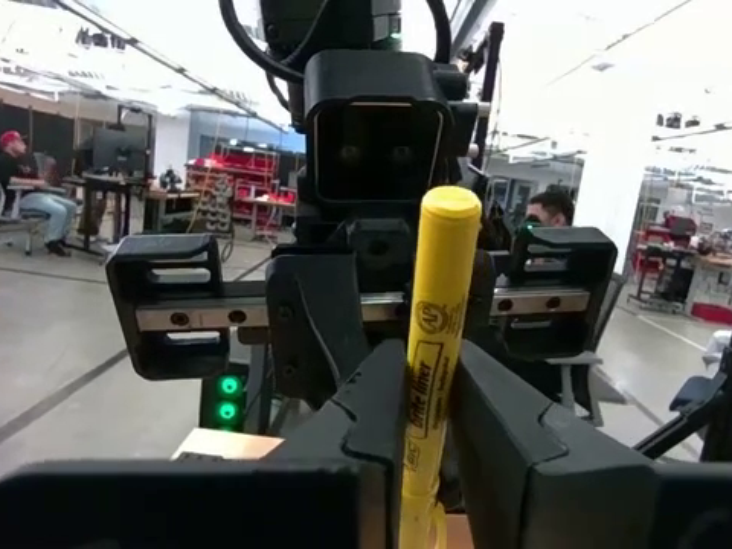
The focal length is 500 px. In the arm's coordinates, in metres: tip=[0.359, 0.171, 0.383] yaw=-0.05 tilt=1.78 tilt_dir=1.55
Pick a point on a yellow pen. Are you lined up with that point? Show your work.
Yellow pen: at (435, 382)
Spot straight below the gripper: (416, 504)
Gap right in the picture ≈ -0.001 m
Gap up in the picture ≈ -0.016 m (as if seen from straight overhead; perspective puts the point's pixel above the landing spot)
Picture right, in the arm's axes = (cos(yaw), sin(yaw)) = (cos(-0.05), sin(-0.05)) = (0.999, -0.050)
Picture up, in the arm's axes = (-sin(yaw), cos(yaw)) = (0.050, 0.999)
Move = gap right * picture right + gap up * picture up = -0.001 * (0.999, -0.050) + (-0.016) * (0.050, 0.999) = (-0.002, -0.016) m
Goal = tip + move = (0.359, 0.171) + (-0.002, -0.016) = (0.357, 0.155) m
Length of the move = sqrt((-0.002)^2 + (-0.016)^2) = 0.016 m
Lined up (within 0.02 m)? 0.016 < 0.02, so yes
